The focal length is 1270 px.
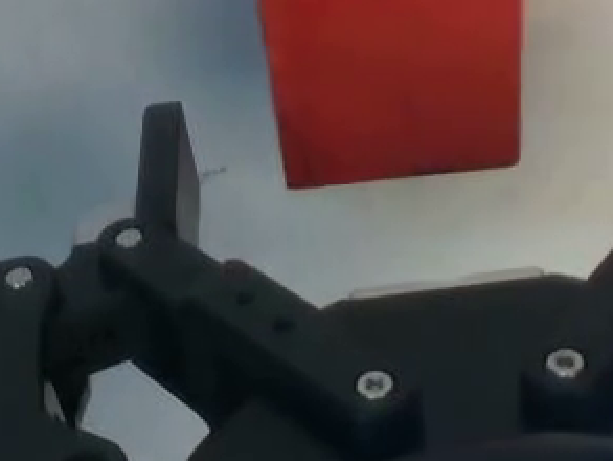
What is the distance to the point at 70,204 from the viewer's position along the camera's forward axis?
0.335 metres

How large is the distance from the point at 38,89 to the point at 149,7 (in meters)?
0.037

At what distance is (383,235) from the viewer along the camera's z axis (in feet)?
1.128

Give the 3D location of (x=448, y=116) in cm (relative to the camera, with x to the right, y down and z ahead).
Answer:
(2.8, -2.3, 25.6)

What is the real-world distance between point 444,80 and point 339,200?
0.089m

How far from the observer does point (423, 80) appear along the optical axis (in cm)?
25.0

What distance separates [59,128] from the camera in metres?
0.318

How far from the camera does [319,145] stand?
0.261m

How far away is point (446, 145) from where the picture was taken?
26.1cm

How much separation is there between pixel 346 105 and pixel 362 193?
8.2 cm

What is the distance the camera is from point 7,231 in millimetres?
341

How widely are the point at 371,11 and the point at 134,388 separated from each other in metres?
0.181

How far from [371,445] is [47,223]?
0.220 metres

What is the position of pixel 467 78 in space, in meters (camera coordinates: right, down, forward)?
(0.031, -0.029, 0.250)

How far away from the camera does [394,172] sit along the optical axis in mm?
266

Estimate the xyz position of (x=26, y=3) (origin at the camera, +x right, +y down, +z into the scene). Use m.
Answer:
(-0.065, -0.052, 0.295)

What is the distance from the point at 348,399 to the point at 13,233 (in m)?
0.224

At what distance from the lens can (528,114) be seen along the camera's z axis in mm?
318
